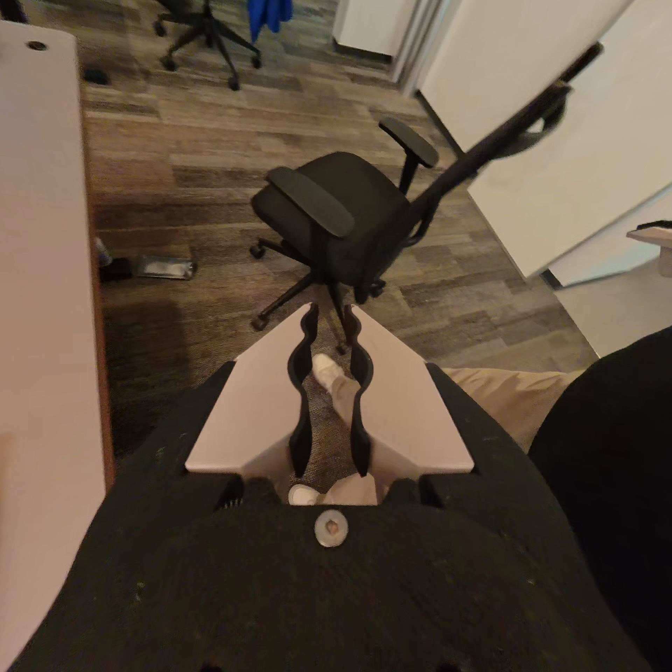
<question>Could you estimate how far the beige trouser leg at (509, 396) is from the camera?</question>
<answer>0.384 m</answer>
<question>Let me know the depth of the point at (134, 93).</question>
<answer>1.612 m</answer>
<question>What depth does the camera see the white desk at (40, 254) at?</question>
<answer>0.414 m</answer>
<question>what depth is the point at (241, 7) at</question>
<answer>2.398 m</answer>
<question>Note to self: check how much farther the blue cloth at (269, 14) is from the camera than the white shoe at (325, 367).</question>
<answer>0.482 m</answer>
